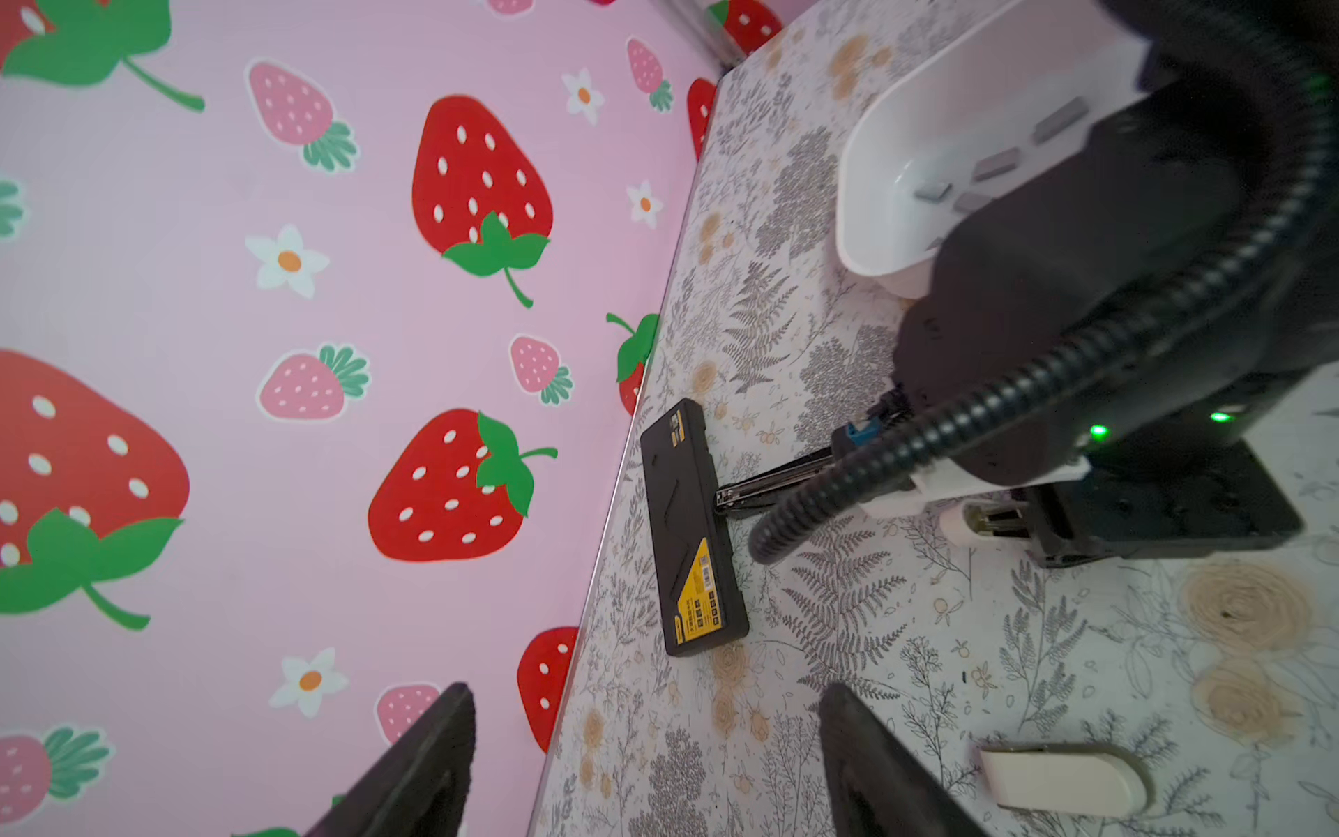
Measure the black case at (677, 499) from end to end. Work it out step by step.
True size ≈ 24.5 cm
Edge pixels: (660, 418), (709, 648)
Apparent size = √((709 - 660)² + (648 - 418)²) = 235 px
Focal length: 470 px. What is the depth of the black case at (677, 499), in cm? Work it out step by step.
Depth = focal length × true size / apparent size = 470 × 24.5 / 235 = 49.0 cm
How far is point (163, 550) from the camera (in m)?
0.414
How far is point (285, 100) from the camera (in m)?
0.452
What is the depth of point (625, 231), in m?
0.676
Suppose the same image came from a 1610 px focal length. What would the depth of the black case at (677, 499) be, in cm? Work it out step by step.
Depth = focal length × true size / apparent size = 1610 × 24.5 / 235 = 167.9 cm
